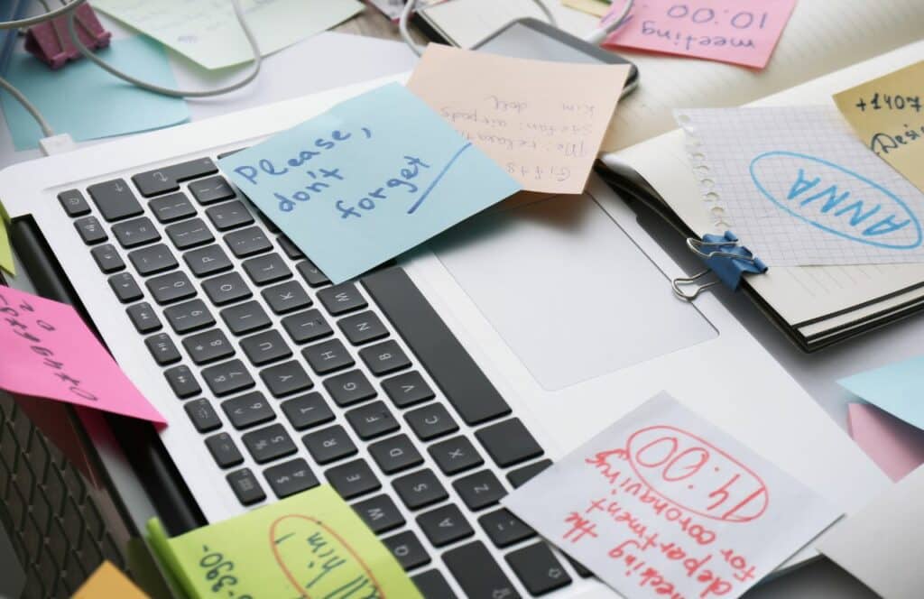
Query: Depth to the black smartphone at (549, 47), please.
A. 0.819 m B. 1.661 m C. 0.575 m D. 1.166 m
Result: A
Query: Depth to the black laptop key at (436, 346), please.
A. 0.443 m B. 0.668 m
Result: B
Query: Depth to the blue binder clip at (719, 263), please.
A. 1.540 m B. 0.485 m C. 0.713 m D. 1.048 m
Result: C
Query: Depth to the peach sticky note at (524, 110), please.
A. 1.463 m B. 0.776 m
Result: B
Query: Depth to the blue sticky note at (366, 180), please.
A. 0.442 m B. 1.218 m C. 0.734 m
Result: C
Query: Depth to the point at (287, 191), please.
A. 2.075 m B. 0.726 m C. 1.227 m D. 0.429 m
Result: B
